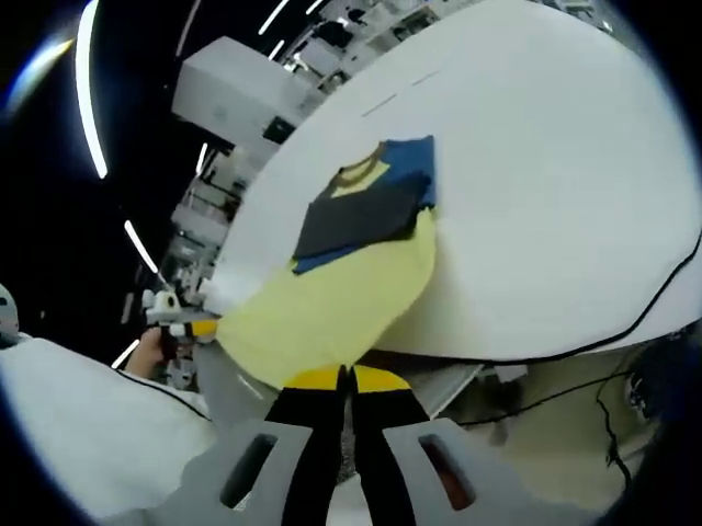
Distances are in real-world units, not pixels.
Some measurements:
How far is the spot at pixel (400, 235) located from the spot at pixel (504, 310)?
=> 0.14 m.
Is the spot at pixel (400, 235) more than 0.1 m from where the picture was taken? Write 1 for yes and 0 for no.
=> 1
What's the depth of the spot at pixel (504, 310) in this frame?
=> 0.16 m.
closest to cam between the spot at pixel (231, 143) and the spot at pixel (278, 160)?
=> The spot at pixel (278, 160).
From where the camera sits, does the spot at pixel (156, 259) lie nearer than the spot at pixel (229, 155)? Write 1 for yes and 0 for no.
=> 0
